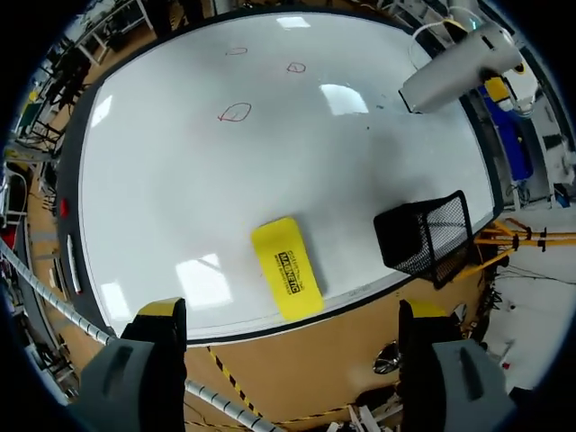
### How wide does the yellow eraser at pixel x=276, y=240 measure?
roughly 4.7 centimeters

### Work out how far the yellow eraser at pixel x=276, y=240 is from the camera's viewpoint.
roughly 18.8 centimeters

